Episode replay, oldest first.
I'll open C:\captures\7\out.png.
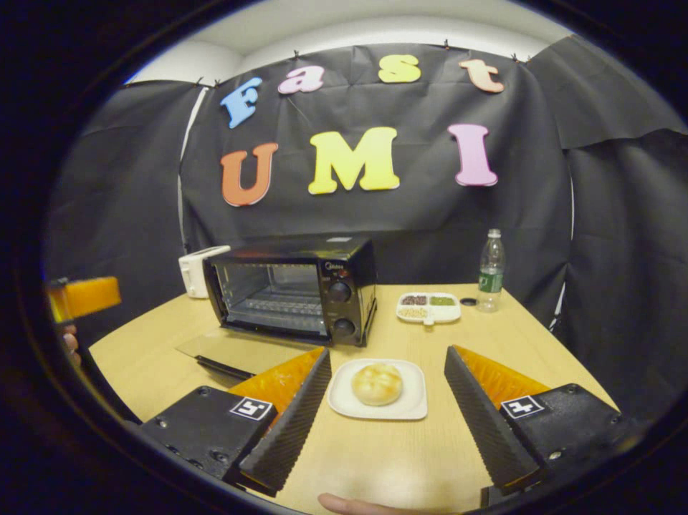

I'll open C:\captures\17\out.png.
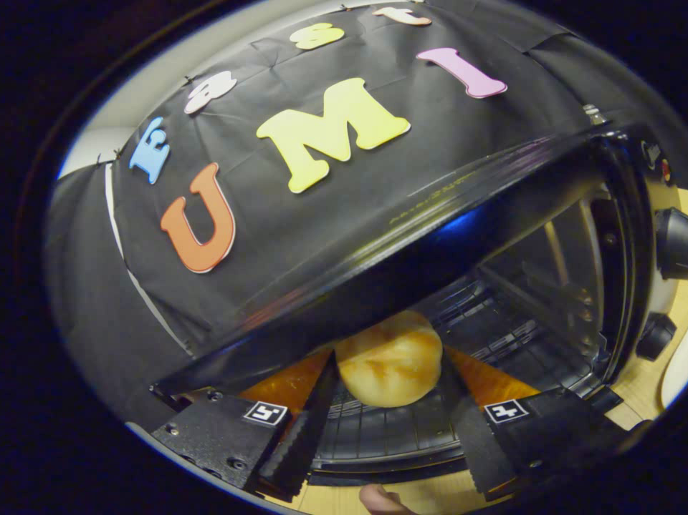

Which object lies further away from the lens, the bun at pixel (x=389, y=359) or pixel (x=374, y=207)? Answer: pixel (x=374, y=207)
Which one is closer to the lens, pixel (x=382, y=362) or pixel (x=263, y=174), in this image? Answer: pixel (x=382, y=362)
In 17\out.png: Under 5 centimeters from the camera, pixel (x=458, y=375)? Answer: No.
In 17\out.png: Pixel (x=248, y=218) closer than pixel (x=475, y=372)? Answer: No.
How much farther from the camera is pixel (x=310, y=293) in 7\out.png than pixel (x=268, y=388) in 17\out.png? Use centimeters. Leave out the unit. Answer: 50.8
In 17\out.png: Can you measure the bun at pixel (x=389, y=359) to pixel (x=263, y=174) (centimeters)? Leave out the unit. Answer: 57.9
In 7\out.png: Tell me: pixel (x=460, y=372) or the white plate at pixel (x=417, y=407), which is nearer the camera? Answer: pixel (x=460, y=372)
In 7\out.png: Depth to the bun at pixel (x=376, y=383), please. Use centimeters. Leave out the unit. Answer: 26.1
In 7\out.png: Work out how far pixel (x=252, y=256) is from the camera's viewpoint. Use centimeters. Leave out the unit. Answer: 41.7
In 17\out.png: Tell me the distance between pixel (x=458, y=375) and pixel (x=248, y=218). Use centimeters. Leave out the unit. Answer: 58.9
